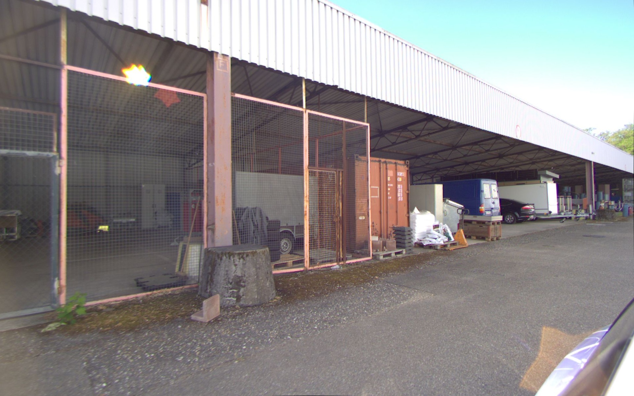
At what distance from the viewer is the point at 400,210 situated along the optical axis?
9.94 meters

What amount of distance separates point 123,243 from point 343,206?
783 centimetres

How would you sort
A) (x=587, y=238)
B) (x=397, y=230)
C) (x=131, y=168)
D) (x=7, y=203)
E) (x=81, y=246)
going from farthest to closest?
(x=131, y=168) → (x=7, y=203) → (x=587, y=238) → (x=81, y=246) → (x=397, y=230)

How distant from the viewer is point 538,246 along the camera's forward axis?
32.6 ft

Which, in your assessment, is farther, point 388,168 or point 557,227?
point 557,227

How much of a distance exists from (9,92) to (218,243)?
33.0 ft

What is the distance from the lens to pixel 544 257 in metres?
8.01

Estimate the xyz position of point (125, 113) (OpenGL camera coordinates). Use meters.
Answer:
(-6.99, 2.92, -12.25)

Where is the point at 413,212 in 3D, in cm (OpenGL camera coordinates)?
(316, -56, -1031)

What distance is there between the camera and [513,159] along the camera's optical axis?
3077 centimetres

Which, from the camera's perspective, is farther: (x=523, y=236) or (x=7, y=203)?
(x=7, y=203)

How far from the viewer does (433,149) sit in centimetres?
2370

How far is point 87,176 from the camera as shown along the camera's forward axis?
638 inches

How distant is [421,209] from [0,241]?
15.4 metres

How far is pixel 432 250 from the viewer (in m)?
9.13

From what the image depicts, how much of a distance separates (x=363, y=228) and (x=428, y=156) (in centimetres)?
1958

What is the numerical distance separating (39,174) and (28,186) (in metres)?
0.66

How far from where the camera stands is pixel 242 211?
6.40 m

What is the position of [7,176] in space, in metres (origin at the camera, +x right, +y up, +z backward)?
(-13.32, 0.77, -14.29)

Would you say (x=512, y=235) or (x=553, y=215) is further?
(x=553, y=215)

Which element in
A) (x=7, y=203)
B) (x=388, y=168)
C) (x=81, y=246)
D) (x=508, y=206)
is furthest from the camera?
(x=508, y=206)

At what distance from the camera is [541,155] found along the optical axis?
98.4 ft

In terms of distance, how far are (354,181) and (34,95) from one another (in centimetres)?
1064
